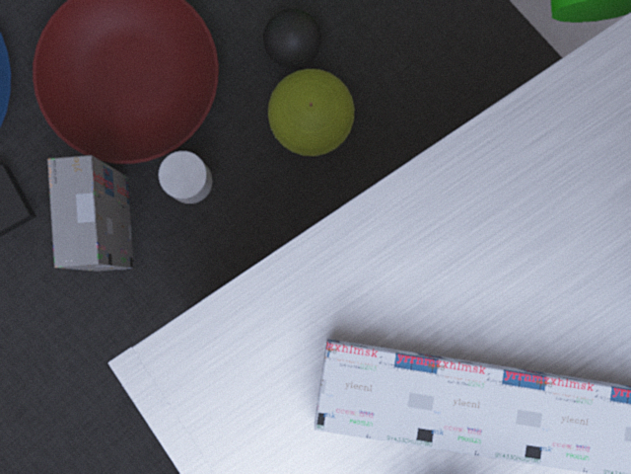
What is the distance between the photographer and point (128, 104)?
101.3 centimetres

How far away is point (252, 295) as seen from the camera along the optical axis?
58.5cm

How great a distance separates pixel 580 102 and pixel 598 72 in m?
0.021

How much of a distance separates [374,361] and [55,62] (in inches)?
23.09

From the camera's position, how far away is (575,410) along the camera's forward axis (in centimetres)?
54.5

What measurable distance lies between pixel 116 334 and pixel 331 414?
50.2cm

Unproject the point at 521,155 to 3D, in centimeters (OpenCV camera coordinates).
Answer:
(11.9, -4.7, 58.9)

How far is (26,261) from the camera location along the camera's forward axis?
1009 mm

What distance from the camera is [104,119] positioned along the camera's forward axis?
1011 mm

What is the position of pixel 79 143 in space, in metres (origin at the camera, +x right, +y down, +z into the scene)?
(-0.228, -0.090, 0.986)

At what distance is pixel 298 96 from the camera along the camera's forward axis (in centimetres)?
94.2

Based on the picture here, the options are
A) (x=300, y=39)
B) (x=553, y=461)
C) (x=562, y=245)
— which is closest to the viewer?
(x=553, y=461)

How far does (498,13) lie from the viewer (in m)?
1.021

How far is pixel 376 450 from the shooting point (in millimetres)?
581

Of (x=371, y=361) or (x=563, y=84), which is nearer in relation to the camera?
(x=371, y=361)

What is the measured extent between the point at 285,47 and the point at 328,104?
0.242 ft

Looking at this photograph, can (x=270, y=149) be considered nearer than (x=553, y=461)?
No
